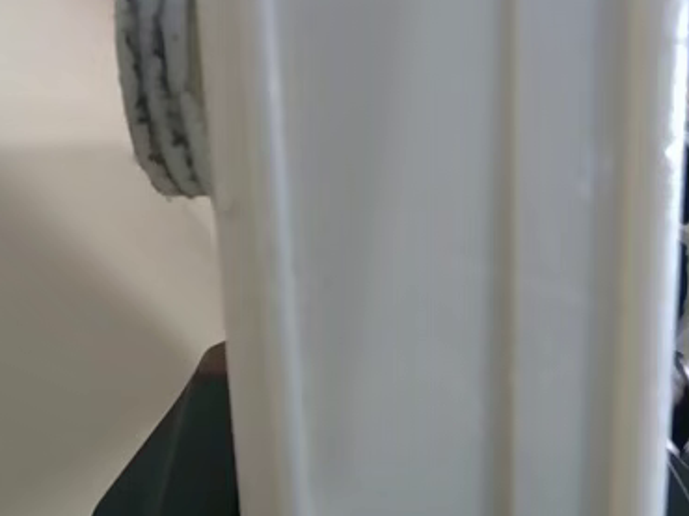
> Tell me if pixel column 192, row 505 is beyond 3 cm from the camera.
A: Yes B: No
A: Yes
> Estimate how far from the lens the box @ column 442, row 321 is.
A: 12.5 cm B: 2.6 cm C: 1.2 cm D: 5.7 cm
D: 5.7 cm
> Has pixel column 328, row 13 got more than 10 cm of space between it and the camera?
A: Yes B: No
B: No
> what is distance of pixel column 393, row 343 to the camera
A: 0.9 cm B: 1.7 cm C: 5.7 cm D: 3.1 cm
C: 5.7 cm
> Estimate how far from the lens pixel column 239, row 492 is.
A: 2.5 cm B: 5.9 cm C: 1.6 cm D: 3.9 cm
B: 5.9 cm
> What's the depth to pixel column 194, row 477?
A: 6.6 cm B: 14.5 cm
A: 6.6 cm
